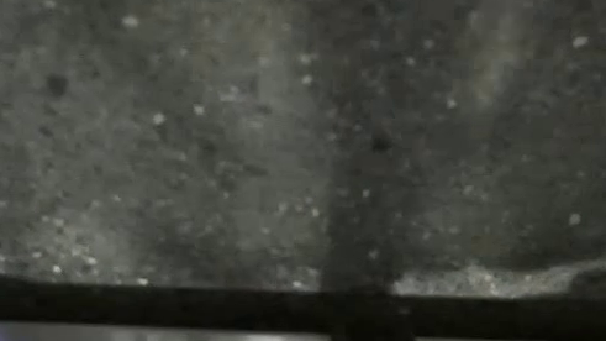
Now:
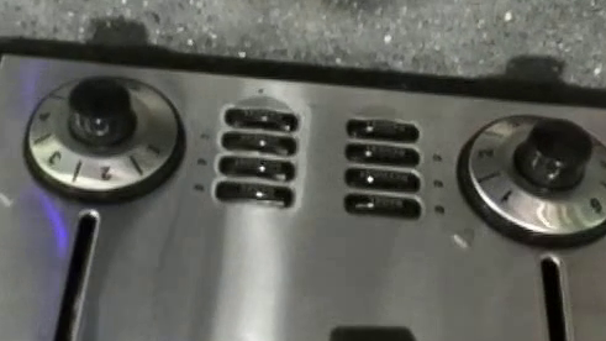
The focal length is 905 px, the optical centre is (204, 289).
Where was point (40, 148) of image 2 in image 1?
out of view
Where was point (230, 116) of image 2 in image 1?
out of view
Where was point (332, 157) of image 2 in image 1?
out of view
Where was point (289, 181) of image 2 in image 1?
out of view
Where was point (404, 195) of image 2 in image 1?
out of view
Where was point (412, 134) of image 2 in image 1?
out of view
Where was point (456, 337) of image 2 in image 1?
out of view
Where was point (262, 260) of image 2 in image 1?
out of view
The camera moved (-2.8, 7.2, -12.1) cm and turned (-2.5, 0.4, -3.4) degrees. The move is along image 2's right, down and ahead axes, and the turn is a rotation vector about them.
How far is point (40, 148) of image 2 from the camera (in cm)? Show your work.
Same point in image 1: out of view, so can't triangulate
Depth by eye ≈ 28.6 cm
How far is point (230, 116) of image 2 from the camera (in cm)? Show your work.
Same point in image 1: out of view, so can't triangulate
Depth by eye ≈ 30.4 cm
